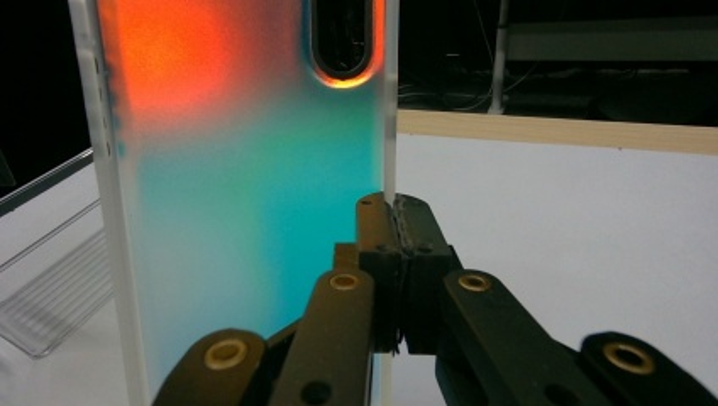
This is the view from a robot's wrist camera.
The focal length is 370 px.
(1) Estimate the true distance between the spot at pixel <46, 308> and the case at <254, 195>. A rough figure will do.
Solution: Around 28 centimetres, point to point.
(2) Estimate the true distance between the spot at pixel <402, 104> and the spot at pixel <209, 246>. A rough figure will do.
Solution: Around 184 centimetres, point to point.
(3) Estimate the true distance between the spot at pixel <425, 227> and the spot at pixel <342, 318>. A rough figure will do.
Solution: Around 4 centimetres, point to point.
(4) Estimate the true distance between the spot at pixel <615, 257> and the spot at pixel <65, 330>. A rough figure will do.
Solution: Around 40 centimetres, point to point.
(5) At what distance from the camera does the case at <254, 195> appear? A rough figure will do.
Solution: 13 centimetres.
